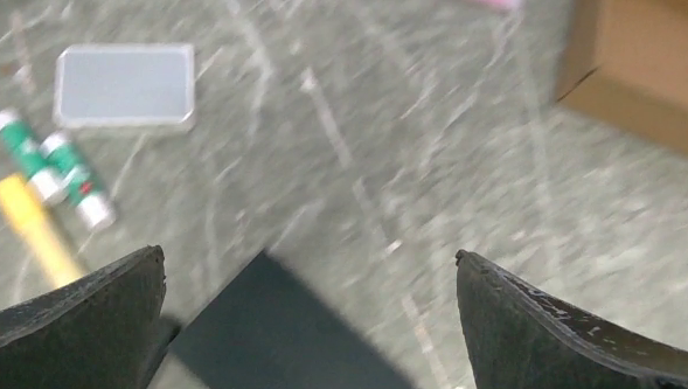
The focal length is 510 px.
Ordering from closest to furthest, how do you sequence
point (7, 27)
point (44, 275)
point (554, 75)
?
point (44, 275)
point (7, 27)
point (554, 75)

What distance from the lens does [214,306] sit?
13.95 inches

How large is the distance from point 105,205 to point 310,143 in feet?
0.557

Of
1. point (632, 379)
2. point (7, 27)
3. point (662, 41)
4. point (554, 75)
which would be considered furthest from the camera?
point (662, 41)

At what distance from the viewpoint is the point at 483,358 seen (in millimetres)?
123

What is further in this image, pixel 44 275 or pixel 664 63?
pixel 664 63

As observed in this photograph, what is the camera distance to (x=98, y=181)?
15.47 inches

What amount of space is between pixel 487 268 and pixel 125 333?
8.9 centimetres

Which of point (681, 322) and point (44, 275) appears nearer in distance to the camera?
point (44, 275)

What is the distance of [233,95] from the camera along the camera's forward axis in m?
0.436

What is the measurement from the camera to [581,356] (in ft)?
0.251

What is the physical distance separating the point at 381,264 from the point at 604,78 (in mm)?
249

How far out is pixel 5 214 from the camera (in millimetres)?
373

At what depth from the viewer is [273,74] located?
0.449m

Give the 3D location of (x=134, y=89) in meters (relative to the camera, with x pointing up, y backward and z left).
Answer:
(0.084, -0.399, 0.167)

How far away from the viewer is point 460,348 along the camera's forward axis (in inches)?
15.74

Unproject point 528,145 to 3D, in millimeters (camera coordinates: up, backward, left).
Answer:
(45, -469, -170)

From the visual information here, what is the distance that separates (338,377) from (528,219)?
8.57 inches

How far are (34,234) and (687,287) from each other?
1.771ft

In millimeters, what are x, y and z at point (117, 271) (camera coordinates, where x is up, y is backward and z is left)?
(-18, -117, 54)

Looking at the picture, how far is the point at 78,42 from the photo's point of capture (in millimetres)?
427

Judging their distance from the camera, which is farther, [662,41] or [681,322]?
[662,41]

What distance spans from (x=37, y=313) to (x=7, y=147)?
369mm
